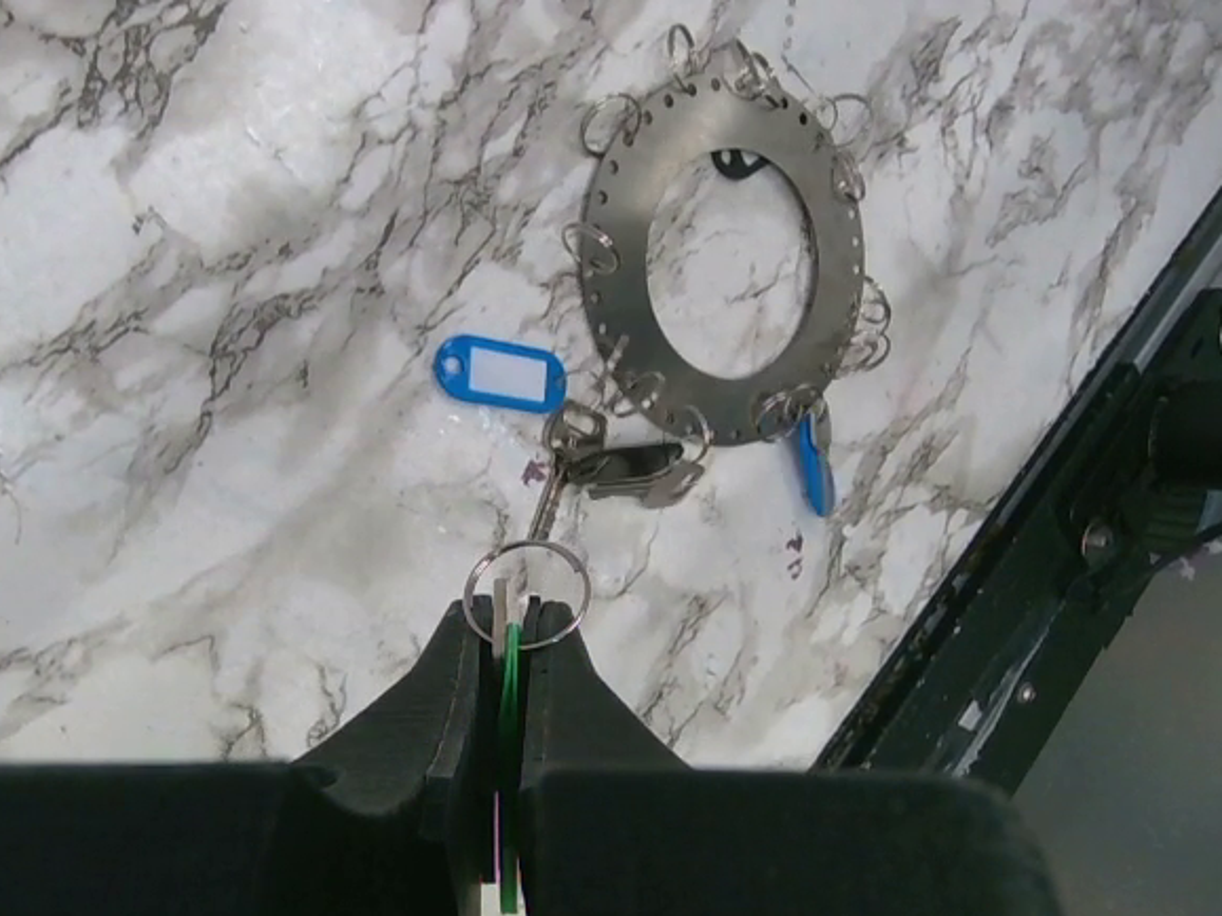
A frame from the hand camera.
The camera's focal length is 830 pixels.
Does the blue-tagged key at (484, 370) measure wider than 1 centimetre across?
yes
